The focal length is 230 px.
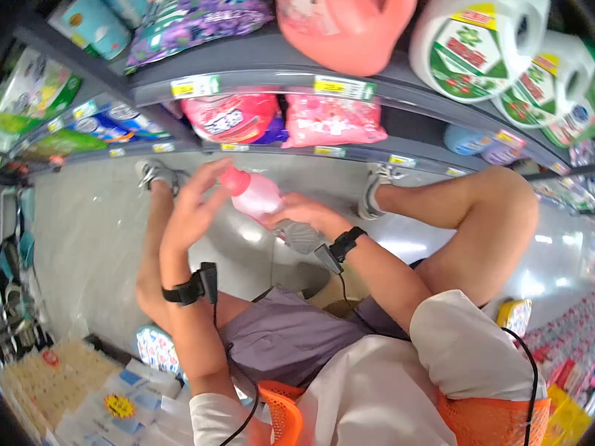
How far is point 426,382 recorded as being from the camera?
21.7 cm

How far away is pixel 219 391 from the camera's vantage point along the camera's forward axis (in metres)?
0.31

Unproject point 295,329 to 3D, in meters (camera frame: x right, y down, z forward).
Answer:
(-0.005, 0.211, 0.416)

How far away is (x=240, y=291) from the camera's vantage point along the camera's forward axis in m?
0.78

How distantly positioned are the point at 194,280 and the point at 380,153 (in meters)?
0.62

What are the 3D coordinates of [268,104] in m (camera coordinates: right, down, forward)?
(-0.077, -0.298, 0.521)

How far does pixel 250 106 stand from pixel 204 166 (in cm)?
25.6

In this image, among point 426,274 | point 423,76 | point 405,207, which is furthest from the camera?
point 405,207

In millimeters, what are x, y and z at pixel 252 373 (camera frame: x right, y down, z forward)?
(-86, 275, 349)

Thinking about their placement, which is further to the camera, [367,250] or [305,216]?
[305,216]

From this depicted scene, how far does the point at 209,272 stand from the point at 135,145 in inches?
26.53

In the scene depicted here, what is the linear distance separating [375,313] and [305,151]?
49.7 cm

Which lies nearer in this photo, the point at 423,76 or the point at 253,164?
the point at 423,76

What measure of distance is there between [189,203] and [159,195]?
40.4 centimetres

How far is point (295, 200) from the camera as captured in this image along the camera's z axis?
497 mm

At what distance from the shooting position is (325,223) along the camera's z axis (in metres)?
0.45

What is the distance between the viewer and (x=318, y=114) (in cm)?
54.6

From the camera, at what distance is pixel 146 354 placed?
0.66 meters

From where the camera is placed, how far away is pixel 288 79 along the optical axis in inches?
12.04

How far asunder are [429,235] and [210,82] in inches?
32.81

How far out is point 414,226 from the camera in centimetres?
74.8

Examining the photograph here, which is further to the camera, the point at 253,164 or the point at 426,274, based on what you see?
the point at 253,164

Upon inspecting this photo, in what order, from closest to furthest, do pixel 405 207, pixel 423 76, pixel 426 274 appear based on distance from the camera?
pixel 423 76, pixel 426 274, pixel 405 207
